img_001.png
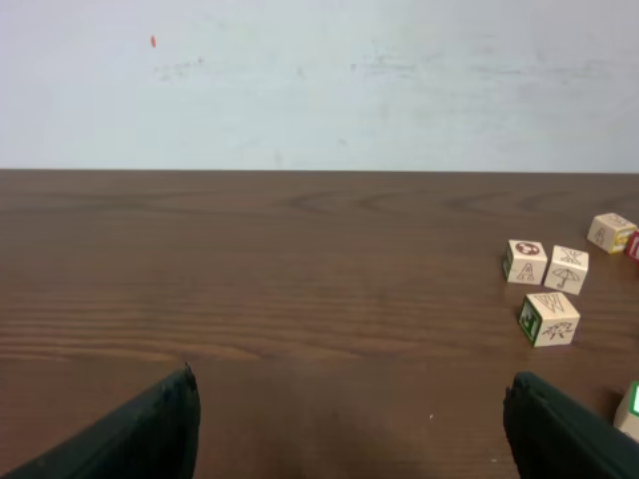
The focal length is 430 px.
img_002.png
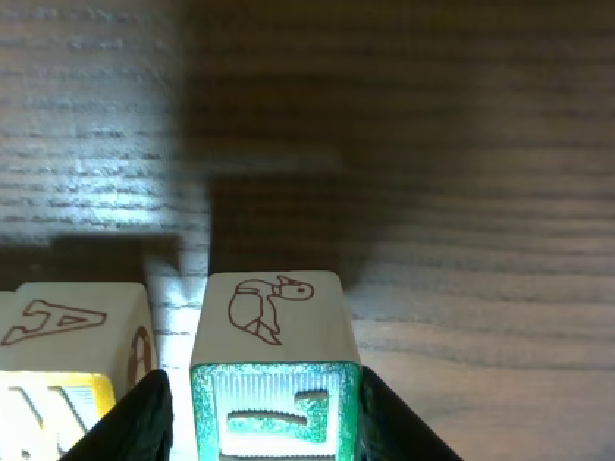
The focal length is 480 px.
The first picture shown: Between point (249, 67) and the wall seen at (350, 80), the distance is 127 mm.
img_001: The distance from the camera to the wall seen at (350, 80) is 544 mm.
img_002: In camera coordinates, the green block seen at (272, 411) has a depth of 85 mm.
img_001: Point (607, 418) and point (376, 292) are 195 mm apart.
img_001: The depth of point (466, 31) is 507 mm.
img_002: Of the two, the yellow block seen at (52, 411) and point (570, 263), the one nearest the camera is the yellow block seen at (52, 411).
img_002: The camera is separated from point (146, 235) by 102 mm.
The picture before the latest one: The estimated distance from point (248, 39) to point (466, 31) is 264 mm.
